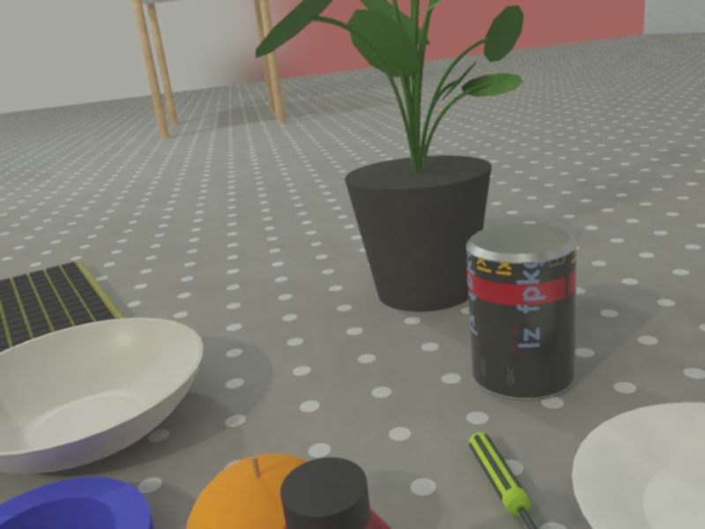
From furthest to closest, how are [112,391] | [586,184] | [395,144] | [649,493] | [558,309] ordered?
1. [395,144]
2. [586,184]
3. [112,391]
4. [558,309]
5. [649,493]

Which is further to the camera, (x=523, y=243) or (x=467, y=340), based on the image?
(x=467, y=340)

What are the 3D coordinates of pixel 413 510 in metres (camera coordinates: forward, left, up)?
(0.355, -0.034, -0.138)

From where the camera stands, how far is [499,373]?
1.439 feet

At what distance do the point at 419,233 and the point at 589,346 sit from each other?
169 millimetres

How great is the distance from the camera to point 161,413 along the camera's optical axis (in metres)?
0.415

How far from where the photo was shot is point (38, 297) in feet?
2.330

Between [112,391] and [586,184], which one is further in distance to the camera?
[586,184]

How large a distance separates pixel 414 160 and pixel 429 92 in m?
2.038

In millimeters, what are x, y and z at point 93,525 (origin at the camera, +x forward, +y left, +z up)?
(365, 150, -152)

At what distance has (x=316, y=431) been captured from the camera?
0.435m

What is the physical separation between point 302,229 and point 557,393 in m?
0.526

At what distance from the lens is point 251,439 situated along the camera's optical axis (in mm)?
435

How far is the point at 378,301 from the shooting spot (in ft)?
2.078

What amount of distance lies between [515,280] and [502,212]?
19.09 inches

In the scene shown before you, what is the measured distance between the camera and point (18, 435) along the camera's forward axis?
463 millimetres

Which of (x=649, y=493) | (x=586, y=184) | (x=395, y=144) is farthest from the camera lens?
(x=395, y=144)

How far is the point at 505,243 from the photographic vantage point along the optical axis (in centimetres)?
42.7

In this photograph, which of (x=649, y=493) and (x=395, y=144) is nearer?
(x=649, y=493)

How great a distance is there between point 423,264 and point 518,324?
0.165m

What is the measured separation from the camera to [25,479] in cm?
42.0

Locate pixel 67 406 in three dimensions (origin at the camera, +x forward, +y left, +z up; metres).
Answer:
(0.495, 0.224, -0.112)

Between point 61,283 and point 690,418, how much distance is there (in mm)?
656
